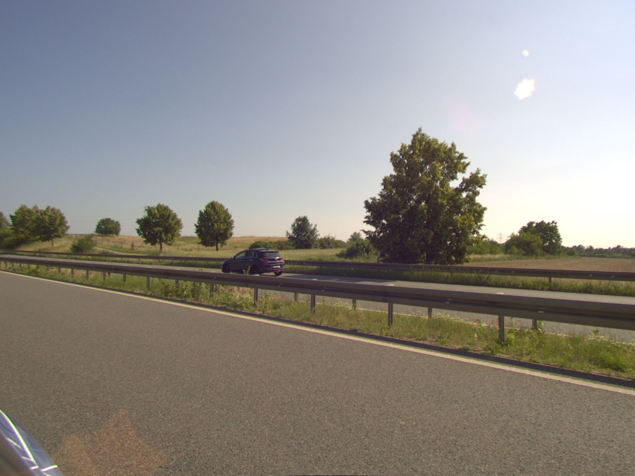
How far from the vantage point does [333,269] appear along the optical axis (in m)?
22.1

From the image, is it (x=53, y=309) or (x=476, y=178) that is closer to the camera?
(x=53, y=309)

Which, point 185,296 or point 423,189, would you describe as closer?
point 185,296

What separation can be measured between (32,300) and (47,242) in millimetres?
72426

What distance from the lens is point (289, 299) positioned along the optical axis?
13505 millimetres

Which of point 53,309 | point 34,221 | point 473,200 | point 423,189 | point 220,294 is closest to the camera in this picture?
point 53,309

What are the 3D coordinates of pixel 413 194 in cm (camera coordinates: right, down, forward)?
(525, -228, 2133)

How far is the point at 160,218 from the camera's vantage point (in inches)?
2372

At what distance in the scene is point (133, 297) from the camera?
39.1 ft

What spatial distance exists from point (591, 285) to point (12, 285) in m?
22.0

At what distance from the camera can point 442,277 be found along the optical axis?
1775 centimetres

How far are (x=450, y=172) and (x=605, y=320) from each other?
19044 millimetres

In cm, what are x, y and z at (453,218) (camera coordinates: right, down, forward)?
(713, -100, 2042)

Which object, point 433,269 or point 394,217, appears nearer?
point 433,269

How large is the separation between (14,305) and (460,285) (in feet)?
50.1

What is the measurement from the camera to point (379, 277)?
1964 centimetres

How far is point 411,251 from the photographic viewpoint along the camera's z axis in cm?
2060

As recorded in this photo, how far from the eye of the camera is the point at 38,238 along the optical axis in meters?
71.6

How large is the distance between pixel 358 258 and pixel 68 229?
56.1 meters

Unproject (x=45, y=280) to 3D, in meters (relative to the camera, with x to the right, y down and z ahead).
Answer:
(-12.52, 1.89, 18.75)

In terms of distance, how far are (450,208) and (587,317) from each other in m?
18.4

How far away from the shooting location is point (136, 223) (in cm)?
6011

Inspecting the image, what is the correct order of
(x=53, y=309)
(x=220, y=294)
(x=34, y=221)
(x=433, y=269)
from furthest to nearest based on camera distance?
(x=34, y=221)
(x=433, y=269)
(x=220, y=294)
(x=53, y=309)
